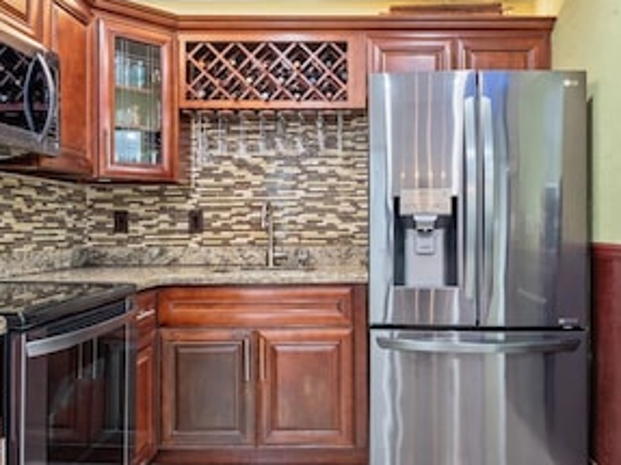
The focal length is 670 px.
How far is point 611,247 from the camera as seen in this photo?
256 centimetres

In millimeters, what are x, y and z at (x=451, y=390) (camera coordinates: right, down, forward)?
(595, 664, 2760)

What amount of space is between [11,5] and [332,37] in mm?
1508

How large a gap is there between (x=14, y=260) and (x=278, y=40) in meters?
1.64

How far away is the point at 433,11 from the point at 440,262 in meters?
1.44

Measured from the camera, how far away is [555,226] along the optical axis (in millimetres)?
2684

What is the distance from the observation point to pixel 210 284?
307 cm

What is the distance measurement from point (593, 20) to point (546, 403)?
163cm

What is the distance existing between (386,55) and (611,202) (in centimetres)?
138

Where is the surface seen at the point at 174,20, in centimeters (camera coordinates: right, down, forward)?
(-68, -107, 343)

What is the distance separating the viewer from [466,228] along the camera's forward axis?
2716 mm

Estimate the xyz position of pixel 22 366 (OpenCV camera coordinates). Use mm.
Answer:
(-714, 335, 1710)

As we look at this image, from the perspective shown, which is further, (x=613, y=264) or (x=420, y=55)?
(x=420, y=55)

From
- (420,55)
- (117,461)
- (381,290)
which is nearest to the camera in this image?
(117,461)

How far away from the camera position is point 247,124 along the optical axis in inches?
147

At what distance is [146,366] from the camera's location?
2975 mm

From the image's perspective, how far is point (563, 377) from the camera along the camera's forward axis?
8.90 feet

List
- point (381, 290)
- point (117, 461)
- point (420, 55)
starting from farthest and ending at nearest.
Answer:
point (420, 55) > point (381, 290) > point (117, 461)

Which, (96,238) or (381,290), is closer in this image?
(381,290)

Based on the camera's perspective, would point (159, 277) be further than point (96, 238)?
No

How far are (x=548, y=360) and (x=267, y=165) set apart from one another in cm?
184

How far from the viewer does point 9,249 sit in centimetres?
298

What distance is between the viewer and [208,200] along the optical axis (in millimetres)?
3758
